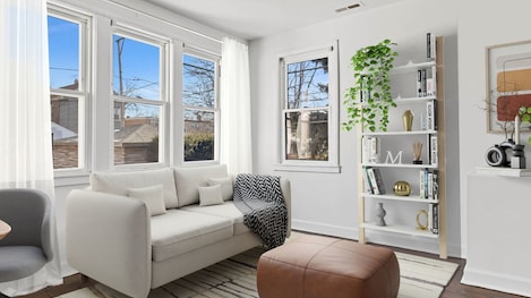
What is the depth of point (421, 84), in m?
3.338
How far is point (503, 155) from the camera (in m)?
2.725
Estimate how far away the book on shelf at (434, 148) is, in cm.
320.3
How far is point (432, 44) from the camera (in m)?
3.234
